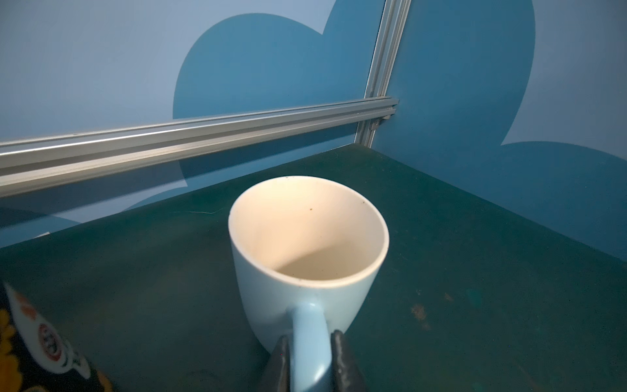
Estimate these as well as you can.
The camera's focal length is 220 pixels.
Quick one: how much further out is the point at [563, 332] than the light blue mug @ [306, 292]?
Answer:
115mm
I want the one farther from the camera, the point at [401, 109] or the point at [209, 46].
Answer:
The point at [401, 109]
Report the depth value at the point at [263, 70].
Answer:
302mm
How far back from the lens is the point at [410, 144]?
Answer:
484mm
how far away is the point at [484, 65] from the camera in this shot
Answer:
365mm
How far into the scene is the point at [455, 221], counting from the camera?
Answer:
316mm
